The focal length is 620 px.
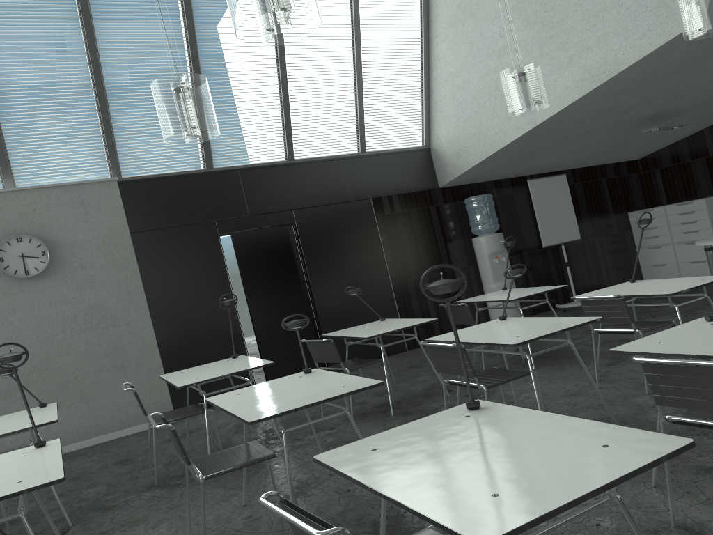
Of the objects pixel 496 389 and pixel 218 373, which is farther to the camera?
pixel 496 389

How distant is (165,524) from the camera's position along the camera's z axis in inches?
140

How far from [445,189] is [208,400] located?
557 centimetres

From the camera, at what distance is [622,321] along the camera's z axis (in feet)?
13.9

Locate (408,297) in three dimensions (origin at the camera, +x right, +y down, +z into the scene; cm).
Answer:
(66, 39, 788)

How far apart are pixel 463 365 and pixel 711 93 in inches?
265

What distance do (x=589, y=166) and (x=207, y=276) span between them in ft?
20.3

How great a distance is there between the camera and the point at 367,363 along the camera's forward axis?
5.09 metres

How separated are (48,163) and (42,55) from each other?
1020mm

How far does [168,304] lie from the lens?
6561 mm

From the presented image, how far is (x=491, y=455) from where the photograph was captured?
1.74 m

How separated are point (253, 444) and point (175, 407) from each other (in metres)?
3.56

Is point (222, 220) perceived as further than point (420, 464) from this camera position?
Yes

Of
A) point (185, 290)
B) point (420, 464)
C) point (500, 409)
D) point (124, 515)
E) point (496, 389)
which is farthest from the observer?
point (185, 290)

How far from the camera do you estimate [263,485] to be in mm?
3862

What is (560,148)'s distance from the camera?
25.9 feet

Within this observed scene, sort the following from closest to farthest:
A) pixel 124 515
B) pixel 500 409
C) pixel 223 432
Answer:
pixel 500 409 < pixel 124 515 < pixel 223 432

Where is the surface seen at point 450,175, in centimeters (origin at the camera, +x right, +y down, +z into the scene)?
(122, -120, 802)

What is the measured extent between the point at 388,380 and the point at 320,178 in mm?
3139

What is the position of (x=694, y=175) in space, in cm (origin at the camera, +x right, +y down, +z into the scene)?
(512, -139, 935)

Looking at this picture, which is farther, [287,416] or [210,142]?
[210,142]

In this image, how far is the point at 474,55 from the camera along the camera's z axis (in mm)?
7209

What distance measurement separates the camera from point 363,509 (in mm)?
3205
